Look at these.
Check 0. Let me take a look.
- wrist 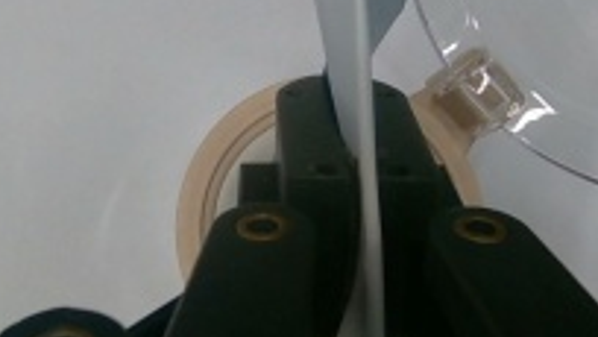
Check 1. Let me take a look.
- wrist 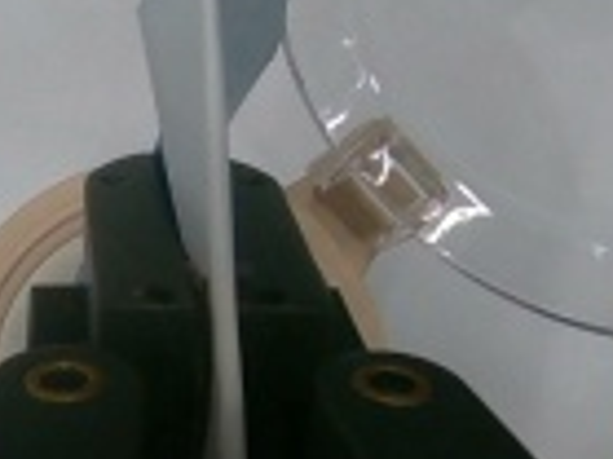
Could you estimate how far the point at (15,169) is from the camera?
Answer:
Depth: 253 mm.
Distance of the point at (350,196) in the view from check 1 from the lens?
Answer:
171 mm or so.
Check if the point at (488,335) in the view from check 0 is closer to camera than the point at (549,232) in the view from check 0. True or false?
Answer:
true
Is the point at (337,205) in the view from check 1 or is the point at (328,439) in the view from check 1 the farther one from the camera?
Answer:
I'd go with the point at (337,205) in the view from check 1.
